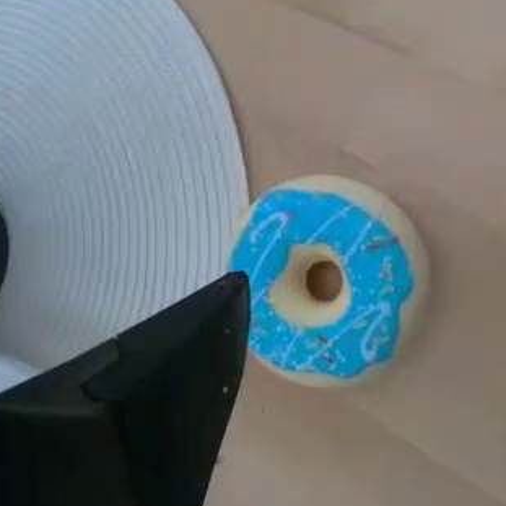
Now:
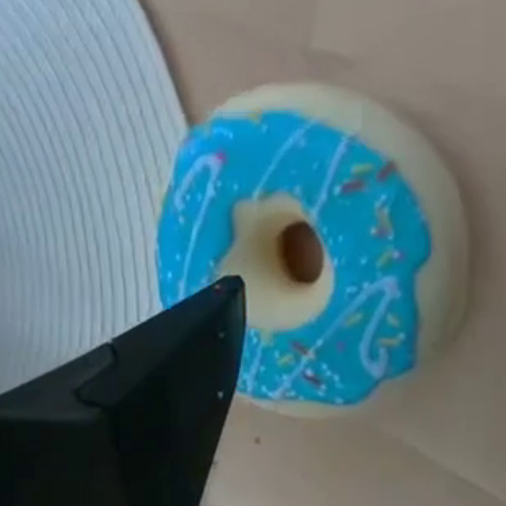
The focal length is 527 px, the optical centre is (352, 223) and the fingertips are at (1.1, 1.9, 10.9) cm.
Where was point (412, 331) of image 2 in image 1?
[394, 336]
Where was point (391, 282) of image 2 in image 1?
[386, 305]
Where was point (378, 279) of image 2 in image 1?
[378, 302]
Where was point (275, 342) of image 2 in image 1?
[306, 334]
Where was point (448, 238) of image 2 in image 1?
[421, 287]
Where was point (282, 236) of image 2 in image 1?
[309, 268]
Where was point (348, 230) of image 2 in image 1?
[366, 272]
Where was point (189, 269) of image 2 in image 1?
[253, 282]
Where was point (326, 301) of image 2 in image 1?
[344, 312]
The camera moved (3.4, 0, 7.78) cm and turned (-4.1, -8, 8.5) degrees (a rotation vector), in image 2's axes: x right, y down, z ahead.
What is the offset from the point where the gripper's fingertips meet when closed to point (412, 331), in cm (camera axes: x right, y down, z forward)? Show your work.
In image 1: (394, 336)
Lens distortion: small
Without the rotation = (394, 336) rotated by (4.1, 8, -8.5) degrees = (482, 286)
Shift in x = 482 - 412 = 70 px
Pixels from centre = 482 - 352 = 130 px
Depth = (focal length · move right - pixels from centre · move ahead) / shift = (527 · 3.4 - 130 · 7.78) / 70 = (1791.8 - 1011.4) / 70 = 780.4 / 70 = 11.1 cm
Right of the camera = (x - centre x) · depth / focal length = (412 - 352) · 11.1 / 527 = 1.3 cm
Down from the camera = (y - centre y) · depth / focal length = (331 - 223) · 11.1 / 527 = 2.3 cm
Offset = (right, down, depth) - fingertips = (1.3, 2.3, 11.1) - (1.1, 1.9, 10.9) = (0.2, 0.4, 0.2) cm
Would closing now pinch that exact spot? yes
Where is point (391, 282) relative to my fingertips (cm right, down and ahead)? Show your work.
In image 1: (386, 305)
Lens distortion: small
Without the rotation = (386, 305) rotated by (4.1, 8, -8.5) degrees = (469, 257)
Shift in x = 469 - 391 = 78 px
Pixels from centre = 469 - 352 = 117 px
Depth = (focal length · move right - pixels from centre · move ahead) / shift = (527 · 3.4 - 117 · 7.78) / 78 = (1791.8 - 910.26) / 78 = 881.54 / 78 = 11.3 cm
Right of the camera = (x - centre x) · depth / focal length = (391 - 352) · 11.3 / 527 = 0.8 cm
Down from the camera = (y - centre y) · depth / focal length = (282 - 223) · 11.3 / 527 = 1.3 cm
Offset = (right, down, depth) - fingertips = (0.8, 1.3, 11.3) - (1.1, 1.9, 10.9) = (-0.3, -0.6, 0.4) cm
Would closing now pinch that exact spot? maybe
